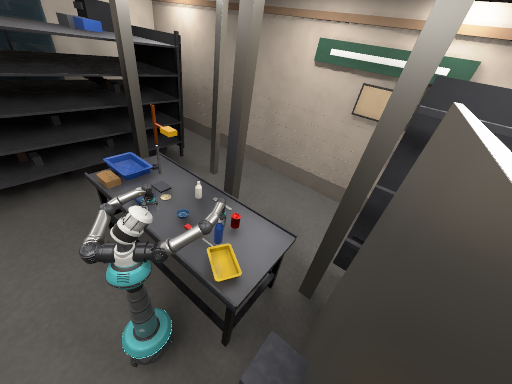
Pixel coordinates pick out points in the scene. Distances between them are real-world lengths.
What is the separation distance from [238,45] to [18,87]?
3.803m

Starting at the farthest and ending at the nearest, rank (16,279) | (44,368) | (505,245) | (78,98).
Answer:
1. (78,98)
2. (16,279)
3. (44,368)
4. (505,245)

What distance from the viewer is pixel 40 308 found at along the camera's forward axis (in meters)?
2.068

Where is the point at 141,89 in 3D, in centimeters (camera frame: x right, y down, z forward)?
(-236.1, -211.4, 444.4)

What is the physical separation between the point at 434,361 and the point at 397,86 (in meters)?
1.554

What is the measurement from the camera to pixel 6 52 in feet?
10.783

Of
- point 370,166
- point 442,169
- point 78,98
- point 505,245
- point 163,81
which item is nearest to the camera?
point 505,245

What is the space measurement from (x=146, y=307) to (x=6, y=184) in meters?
2.986

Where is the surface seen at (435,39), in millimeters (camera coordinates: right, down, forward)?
(971, -825, 1166)

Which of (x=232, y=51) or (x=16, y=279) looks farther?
(x=232, y=51)

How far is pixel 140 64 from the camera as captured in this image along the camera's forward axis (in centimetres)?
429.7

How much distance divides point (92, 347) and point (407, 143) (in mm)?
3263

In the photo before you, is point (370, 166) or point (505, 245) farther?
point (370, 166)

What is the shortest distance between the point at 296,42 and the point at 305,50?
223mm

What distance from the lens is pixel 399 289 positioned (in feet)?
1.367

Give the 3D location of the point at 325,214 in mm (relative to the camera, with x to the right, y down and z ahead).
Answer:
(1290, 417, 3999)

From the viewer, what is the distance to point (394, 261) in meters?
0.556

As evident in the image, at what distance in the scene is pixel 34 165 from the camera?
3244 millimetres

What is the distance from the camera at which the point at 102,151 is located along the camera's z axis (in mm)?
3878

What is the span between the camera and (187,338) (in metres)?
2.053

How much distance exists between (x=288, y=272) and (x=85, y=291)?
2287 millimetres

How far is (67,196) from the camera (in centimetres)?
335.2

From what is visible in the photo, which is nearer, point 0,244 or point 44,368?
point 44,368
